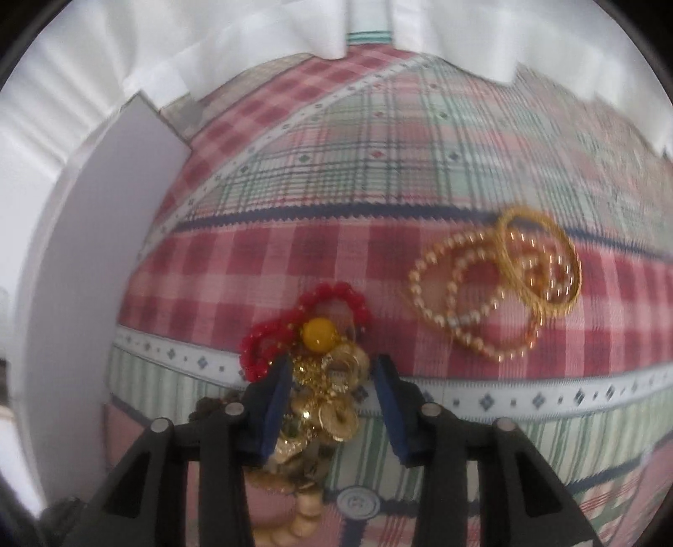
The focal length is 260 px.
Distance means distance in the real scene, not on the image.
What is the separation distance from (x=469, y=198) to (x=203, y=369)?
0.20m

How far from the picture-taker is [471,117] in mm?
163

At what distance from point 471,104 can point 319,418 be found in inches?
10.20

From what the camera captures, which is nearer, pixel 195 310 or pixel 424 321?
pixel 424 321

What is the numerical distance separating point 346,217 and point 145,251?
0.620 ft

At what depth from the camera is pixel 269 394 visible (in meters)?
0.08

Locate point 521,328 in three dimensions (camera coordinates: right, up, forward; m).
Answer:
(0.097, -0.027, 0.108)

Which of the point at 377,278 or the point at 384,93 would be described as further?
the point at 384,93

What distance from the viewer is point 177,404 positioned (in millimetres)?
137

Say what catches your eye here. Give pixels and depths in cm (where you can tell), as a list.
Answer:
- patchwork plaid tablecloth [336,190]: 16.2 cm
- yellow bead [318,334]: 12.3 cm
- red bead strand [303,320]

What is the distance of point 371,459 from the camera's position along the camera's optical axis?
104 millimetres

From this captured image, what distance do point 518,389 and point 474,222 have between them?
9.6 cm

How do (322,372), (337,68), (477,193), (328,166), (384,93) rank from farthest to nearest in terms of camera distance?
(337,68) → (384,93) → (328,166) → (477,193) → (322,372)

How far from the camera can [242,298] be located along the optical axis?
0.15 metres

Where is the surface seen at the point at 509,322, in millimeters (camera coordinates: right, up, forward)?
(90, -24, 111)

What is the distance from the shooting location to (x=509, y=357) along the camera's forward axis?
0.347ft

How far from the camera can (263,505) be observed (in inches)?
4.04

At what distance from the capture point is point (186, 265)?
0.568ft
